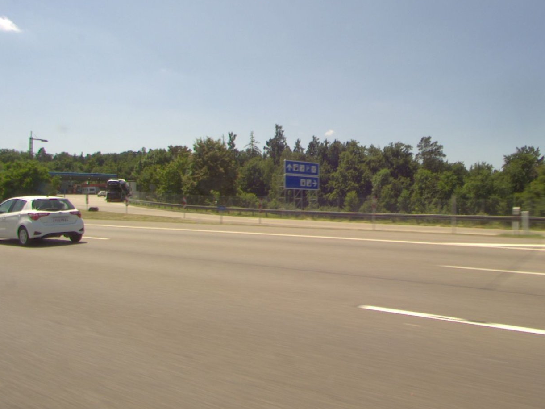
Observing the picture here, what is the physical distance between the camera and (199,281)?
7943 mm

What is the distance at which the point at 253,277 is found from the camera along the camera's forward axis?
26.8 feet

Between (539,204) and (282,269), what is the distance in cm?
2292

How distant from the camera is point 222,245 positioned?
528 inches

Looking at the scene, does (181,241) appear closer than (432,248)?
No

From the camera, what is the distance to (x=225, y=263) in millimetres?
9867

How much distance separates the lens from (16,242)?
51.0 ft

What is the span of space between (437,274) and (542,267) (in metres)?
2.56

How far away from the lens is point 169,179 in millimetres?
70381

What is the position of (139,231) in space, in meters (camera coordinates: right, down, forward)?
(-5.34, 1.07, 18.92)

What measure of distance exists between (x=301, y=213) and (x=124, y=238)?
2217 centimetres

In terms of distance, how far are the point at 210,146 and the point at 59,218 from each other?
45208mm

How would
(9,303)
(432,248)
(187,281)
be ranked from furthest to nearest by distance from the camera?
1. (432,248)
2. (187,281)
3. (9,303)

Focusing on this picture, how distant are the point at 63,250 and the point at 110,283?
5630 millimetres

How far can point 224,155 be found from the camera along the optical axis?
57830 millimetres

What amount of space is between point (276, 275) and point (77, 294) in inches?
126

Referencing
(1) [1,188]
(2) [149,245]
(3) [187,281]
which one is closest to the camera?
(3) [187,281]

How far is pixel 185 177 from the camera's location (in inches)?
2311

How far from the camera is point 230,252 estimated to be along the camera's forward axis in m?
11.9

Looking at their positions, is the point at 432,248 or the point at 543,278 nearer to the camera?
the point at 543,278

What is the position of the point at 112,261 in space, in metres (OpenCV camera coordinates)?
(-3.59, 1.25, 10.64)

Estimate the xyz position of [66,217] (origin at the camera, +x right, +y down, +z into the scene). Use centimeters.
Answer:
(-591, 36, 1378)
